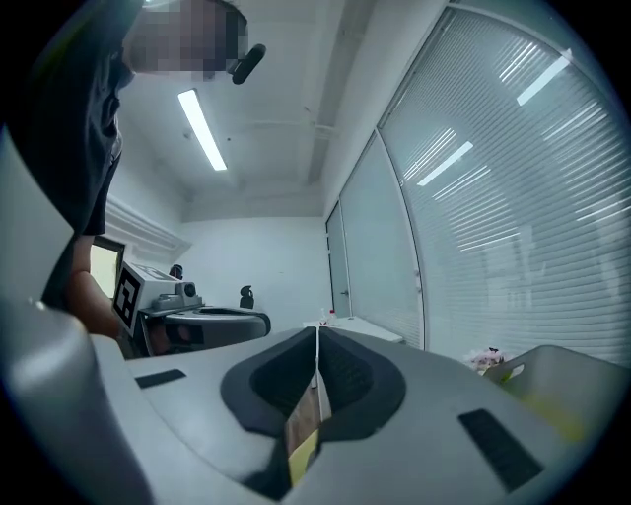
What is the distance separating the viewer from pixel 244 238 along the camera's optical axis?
262.8 centimetres

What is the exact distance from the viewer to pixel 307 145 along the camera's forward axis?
214.9 centimetres

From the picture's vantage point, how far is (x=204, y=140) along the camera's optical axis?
124.5 centimetres

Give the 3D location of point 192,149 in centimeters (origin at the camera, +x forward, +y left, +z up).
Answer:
(174.3, 205.0, 171.6)

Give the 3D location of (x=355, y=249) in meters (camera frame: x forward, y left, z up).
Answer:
(1.595, -0.416, 0.047)

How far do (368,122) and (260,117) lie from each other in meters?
1.590

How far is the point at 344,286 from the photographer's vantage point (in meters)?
1.968

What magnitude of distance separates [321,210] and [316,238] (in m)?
0.605

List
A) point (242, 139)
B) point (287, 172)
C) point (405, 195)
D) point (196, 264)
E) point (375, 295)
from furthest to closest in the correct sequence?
point (287, 172) → point (196, 264) → point (242, 139) → point (375, 295) → point (405, 195)

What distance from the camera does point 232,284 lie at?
2.430 metres

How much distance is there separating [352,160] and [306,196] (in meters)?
1.645

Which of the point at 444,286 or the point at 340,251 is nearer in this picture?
the point at 444,286

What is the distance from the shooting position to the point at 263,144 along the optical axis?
2.089 metres

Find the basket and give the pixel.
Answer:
[558, 380]

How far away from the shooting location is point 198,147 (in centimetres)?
175.7

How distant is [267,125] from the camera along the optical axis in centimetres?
178.3

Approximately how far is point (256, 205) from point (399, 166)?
264.8 cm

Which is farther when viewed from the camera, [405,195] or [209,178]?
[209,178]
